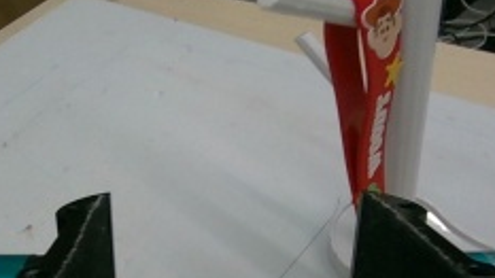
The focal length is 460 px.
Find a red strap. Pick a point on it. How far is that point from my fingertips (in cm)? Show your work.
Where the fingertips would meet: at (223, 236), depth ≈ 11.2 cm
Red strap: at (364, 90), depth ≈ 14.3 cm
Forward = object depth − fingertip depth = 14.3 − 11.2 = 3.1 cm
Right of the fingertips ≈ 4.6 cm
Down from the fingertips ≈ -4.4 cm
Total distance = √(forward² + right² + down²) = √(3.1² + 4.6² + (-4.4)²) = 7.1 cm
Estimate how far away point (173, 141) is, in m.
0.345
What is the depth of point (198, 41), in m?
0.427
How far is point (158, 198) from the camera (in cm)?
30.9
